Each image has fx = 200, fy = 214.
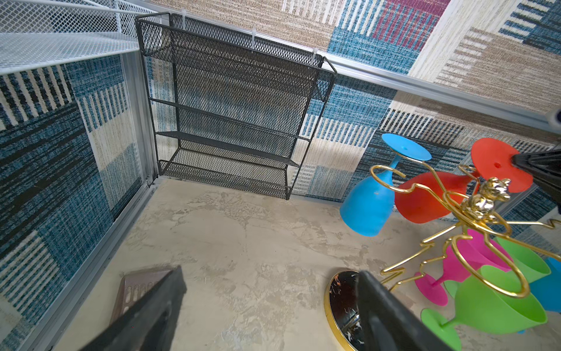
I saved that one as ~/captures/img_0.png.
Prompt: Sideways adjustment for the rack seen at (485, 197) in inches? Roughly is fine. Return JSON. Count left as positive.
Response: {"left_in": -10}

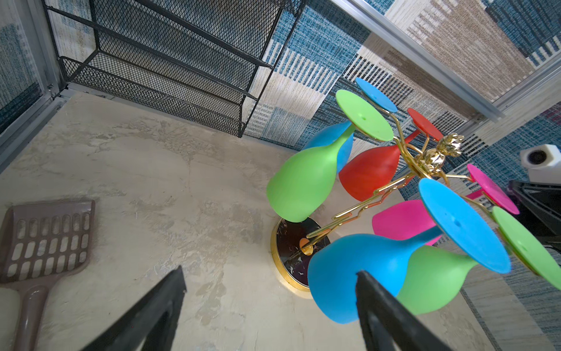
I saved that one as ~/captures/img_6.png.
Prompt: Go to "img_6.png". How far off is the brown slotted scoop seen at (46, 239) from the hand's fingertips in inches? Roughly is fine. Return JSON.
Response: {"estimate_in": 14}

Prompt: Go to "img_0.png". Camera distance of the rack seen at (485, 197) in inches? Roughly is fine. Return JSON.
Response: {"estimate_in": 9}

